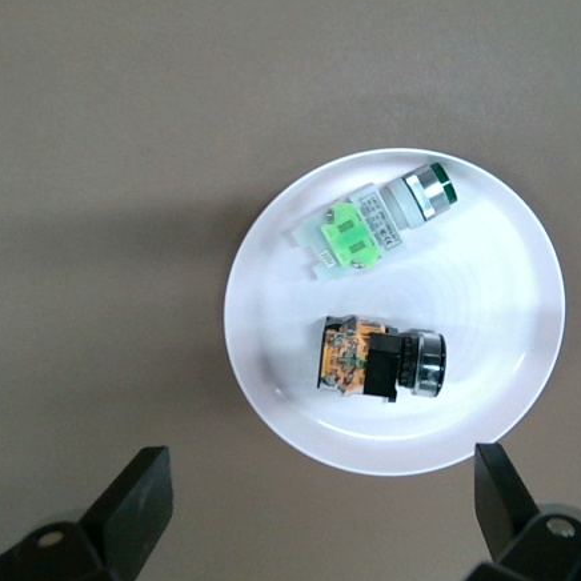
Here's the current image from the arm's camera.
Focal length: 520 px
How do I reposition the tool tip sideways and up or down so it's aimed at the green-and-grey component located at x=375, y=224? No need to be exact.
=> 2 centimetres to the right / 7 centimetres up.
Gripper pointing at the tiny black-and-orange switch located at x=377, y=361 with under 5 centimetres of offset from its axis?
=> Yes.
Robot, how far forward along the approach axis is the green-and-grey component located at x=375, y=224 from your fingertips? No need to be exact.
=> Approximately 10 centimetres.
